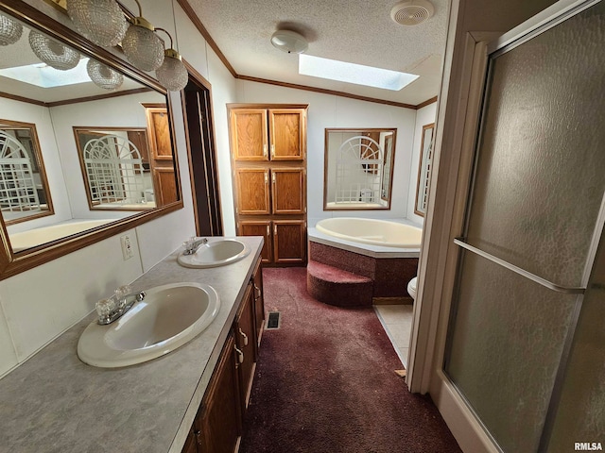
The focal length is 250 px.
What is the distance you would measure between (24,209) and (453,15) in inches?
68.9

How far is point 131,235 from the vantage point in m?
1.22

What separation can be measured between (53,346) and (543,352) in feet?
5.33

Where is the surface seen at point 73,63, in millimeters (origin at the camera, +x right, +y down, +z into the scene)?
(-822, -585, 895)

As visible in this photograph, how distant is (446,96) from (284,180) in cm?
216

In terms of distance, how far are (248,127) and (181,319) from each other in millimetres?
2477

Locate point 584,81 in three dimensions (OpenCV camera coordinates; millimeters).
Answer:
(844, -434, 747)

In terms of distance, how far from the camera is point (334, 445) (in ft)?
4.15

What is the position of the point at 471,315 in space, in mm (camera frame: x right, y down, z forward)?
(832, 440, 1230)

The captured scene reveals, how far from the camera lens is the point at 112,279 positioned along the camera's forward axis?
109 centimetres

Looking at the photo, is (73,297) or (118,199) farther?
(118,199)

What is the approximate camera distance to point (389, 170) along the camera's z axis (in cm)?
365

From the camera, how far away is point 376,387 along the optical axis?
1.60 m

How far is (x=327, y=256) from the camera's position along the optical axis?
2.84 metres

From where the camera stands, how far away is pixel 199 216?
7.75 ft

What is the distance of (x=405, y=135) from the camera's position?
353cm

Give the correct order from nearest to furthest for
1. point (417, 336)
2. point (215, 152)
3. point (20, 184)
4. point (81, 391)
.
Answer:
point (81, 391), point (20, 184), point (417, 336), point (215, 152)

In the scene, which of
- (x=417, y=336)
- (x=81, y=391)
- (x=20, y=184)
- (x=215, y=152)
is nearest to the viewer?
(x=81, y=391)

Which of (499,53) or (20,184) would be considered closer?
(20,184)

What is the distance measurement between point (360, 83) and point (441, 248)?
7.94 feet

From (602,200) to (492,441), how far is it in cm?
110

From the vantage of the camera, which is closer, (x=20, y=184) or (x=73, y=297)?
(x=20, y=184)

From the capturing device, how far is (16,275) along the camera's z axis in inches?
27.5
